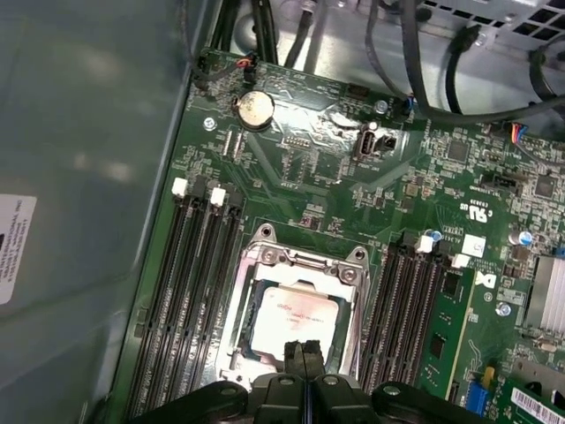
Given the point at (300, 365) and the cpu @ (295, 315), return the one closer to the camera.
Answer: the point at (300, 365)
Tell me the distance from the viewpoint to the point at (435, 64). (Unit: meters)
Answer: roughly 0.223 m
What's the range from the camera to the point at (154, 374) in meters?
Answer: roughly 0.195 m
